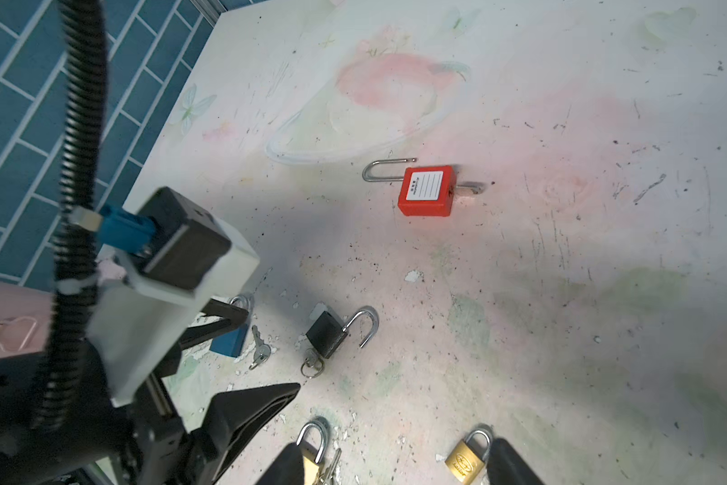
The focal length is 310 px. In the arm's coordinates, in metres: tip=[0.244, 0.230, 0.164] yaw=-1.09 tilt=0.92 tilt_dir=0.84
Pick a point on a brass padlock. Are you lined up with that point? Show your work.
Brass padlock: pixel (463, 462)
Spot straight below the gripper: (473, 429)
Gap right in the picture ≈ -0.008 m
Gap up in the picture ≈ -0.020 m
Picture right, in the arm's axes = (cos(yaw), sin(yaw)) = (cos(-1.09), sin(-1.09)) = (0.462, -0.887)
Picture up, in the arm's axes = (-sin(yaw), cos(yaw)) = (0.887, 0.462)
Move = gap right * picture right + gap up * picture up = -0.008 * (0.462, -0.887) + (-0.020) * (0.887, 0.462) = (-0.021, -0.002) m
Target = tip + move = (0.244, 0.230) + (-0.021, -0.002) = (0.223, 0.228) m
Distance to move = sqrt((-0.021)^2 + (-0.002)^2) = 0.021 m
Lined up (within 0.02 m)? 0.021 >= 0.02, so no
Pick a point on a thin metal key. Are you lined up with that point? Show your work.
Thin metal key: pixel (261, 354)
Spot straight below the gripper: (473, 429)
Gap right in the picture ≈ -0.208 m
Gap up in the picture ≈ 0.062 m
Picture right, in the arm's axes = (cos(yaw), sin(yaw)) = (cos(-1.09), sin(-1.09)) = (0.462, -0.887)
Picture up, in the arm's axes = (-sin(yaw), cos(yaw)) = (0.887, 0.462)
Move = gap right * picture right + gap up * picture up = -0.208 * (0.462, -0.887) + 0.062 * (0.887, 0.462) = (-0.041, 0.213) m
Target = tip + move = (0.244, 0.230) + (-0.041, 0.213) = (0.203, 0.443) m
Distance to move = sqrt((-0.041)^2 + 0.213^2) = 0.217 m
Lined up (within 0.02 m)? 0.217 >= 0.02, so no
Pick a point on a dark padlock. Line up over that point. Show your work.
Dark padlock: pixel (327, 333)
Spot straight below the gripper: (473, 429)
Gap right in the picture ≈ -0.122 m
Gap up in the picture ≈ 0.074 m
Picture right, in the arm's axes = (cos(yaw), sin(yaw)) = (cos(-1.09), sin(-1.09)) = (0.462, -0.887)
Picture up, in the arm's axes = (-sin(yaw), cos(yaw)) = (0.887, 0.462)
Move = gap right * picture right + gap up * picture up = -0.122 * (0.462, -0.887) + 0.074 * (0.887, 0.462) = (0.009, 0.142) m
Target = tip + move = (0.244, 0.230) + (0.009, 0.142) = (0.253, 0.372) m
Distance to move = sqrt(0.009^2 + 0.142^2) = 0.142 m
Lined up to begin with (within 0.02 m)? 0.142 >= 0.02, so no
